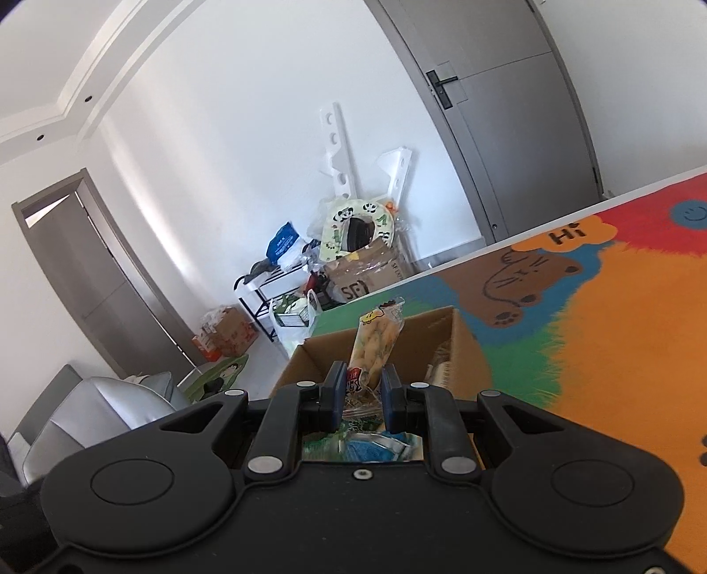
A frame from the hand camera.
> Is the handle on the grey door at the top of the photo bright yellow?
No, the handle on that door is black.
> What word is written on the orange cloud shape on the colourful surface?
The word "Hi" is written on it.
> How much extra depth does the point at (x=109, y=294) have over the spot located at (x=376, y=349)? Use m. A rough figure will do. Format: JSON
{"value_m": 1.8}
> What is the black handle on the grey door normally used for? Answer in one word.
Opening
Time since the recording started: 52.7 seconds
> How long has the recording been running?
The recording has been running for 52.7 seconds.
